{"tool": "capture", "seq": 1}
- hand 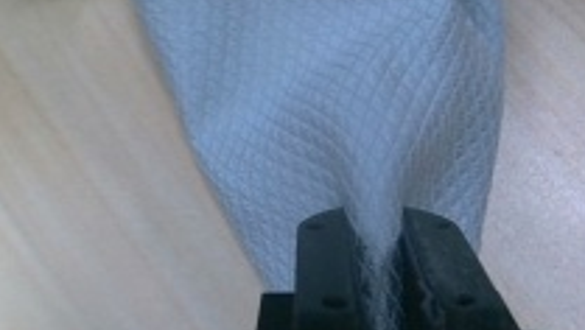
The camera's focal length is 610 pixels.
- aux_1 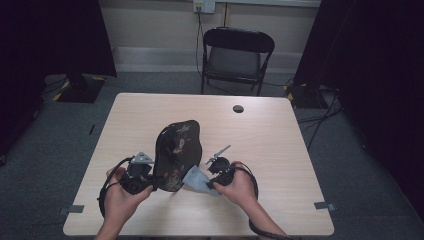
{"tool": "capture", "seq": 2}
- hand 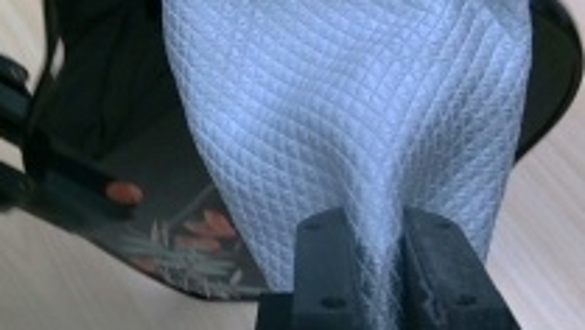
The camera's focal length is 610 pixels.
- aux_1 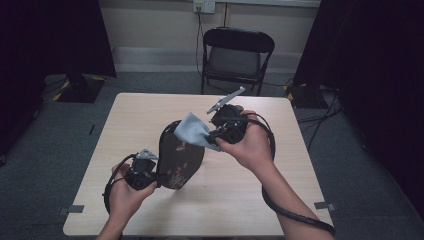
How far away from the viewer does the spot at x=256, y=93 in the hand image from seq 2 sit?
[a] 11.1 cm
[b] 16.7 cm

a

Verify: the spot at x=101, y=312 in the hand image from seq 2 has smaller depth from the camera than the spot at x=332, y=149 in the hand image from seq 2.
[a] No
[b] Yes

a

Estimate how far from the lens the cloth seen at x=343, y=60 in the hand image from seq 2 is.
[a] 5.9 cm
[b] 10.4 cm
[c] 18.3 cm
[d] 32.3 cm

b

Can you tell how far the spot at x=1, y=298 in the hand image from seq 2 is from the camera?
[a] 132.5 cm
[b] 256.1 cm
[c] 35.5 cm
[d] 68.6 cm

c

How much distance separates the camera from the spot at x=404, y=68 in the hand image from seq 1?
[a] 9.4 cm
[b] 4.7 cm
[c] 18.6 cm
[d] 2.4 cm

a

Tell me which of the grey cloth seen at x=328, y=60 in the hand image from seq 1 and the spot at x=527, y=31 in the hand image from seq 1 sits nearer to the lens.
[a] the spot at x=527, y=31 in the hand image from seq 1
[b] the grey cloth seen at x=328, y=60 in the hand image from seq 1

b

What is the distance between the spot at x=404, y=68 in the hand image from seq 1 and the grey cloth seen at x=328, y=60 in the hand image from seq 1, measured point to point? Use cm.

1.4 cm

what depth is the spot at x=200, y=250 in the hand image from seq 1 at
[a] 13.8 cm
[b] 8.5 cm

a

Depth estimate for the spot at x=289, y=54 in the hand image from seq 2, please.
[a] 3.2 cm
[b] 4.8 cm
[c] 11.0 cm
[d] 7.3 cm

c

